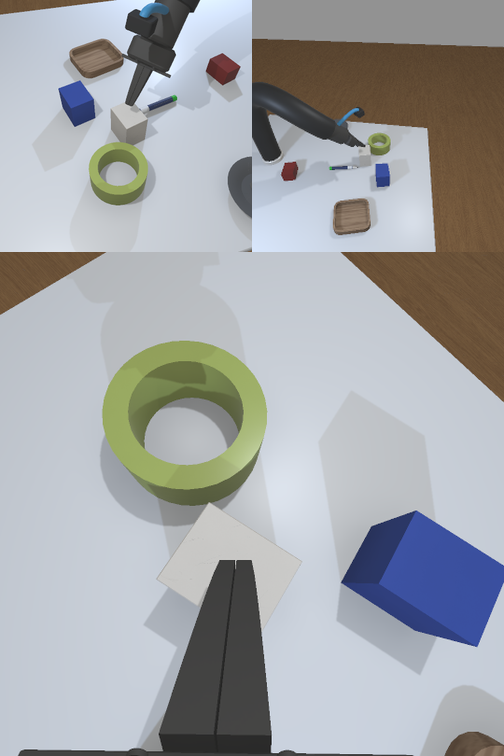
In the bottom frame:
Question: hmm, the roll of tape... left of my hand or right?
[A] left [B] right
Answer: A

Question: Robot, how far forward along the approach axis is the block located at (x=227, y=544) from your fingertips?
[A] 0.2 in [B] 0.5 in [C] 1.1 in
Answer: C

